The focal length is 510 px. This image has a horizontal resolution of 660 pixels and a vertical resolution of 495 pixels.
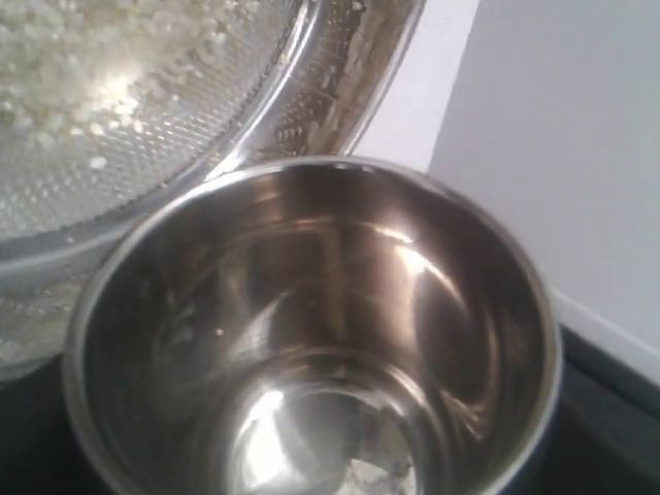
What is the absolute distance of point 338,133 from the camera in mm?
195

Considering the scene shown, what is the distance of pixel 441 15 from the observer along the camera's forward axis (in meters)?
0.32

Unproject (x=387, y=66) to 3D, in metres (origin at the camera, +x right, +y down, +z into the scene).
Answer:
(0.022, -0.060, 0.192)

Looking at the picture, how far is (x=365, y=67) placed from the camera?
0.639 feet

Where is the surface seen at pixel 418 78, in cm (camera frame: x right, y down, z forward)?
(5.8, -9.5, 33.0)

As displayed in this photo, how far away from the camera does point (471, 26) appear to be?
380mm

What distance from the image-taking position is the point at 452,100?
40.8 centimetres

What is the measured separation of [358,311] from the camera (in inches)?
4.64

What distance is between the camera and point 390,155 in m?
0.35

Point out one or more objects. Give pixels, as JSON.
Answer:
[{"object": "steel cup", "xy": [310, 341]}, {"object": "grains", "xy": [62, 53]}]

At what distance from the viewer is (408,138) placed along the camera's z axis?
1.184ft
